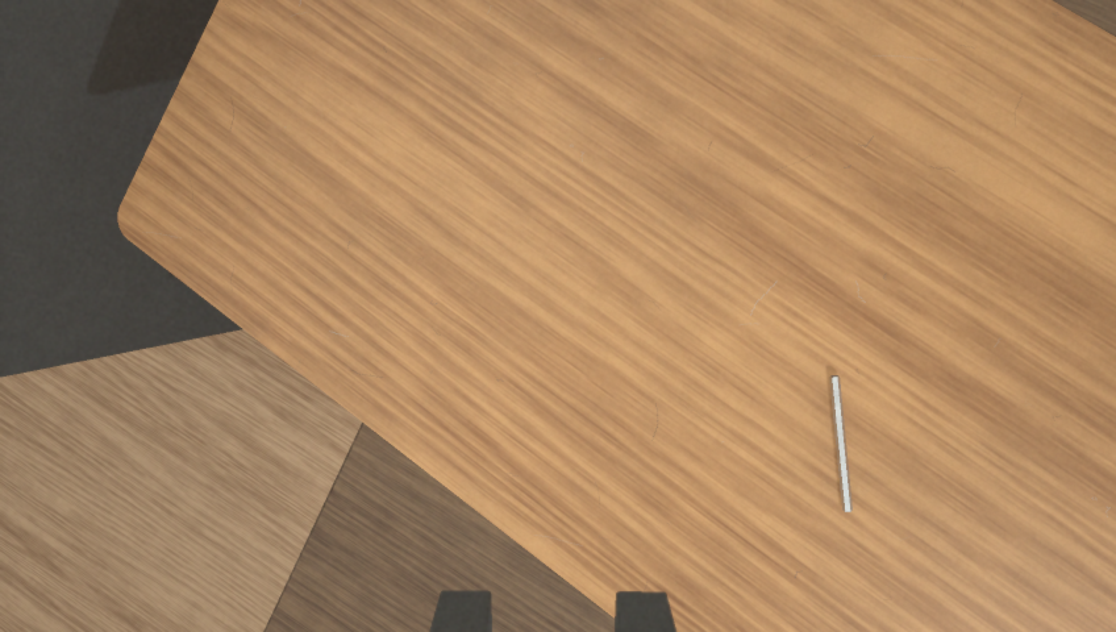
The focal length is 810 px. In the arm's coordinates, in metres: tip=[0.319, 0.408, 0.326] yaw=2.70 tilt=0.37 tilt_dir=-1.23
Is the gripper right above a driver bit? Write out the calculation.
Driver bit: at (841, 443)
Spot straight below the gripper: (696, 367)
Offset right in the image ≈ 0.066 m
Offset up in the image ≈ -0.031 m
Image right, in the arm's axes = (cos(yaw), sin(yaw)) = (cos(2.70), sin(2.70)) = (-0.904, 0.427)
Image up, in the arm's axes = (-sin(yaw), cos(yaw)) = (-0.427, -0.904)
Move = offset right · image right + offset up · image up = 0.066 · (-0.904, 0.427) + (-0.031) · (-0.427, -0.904) = (-0.046, 0.056) m
New position = tip + move = (0.319, 0.408) + (-0.046, 0.056) = (0.273, 0.464) m
Length of the move = √((-0.046)² + 0.056²) = 0.072 m
Lined up (within 0.02 m)? 0.072 ≥ 0.02, so no
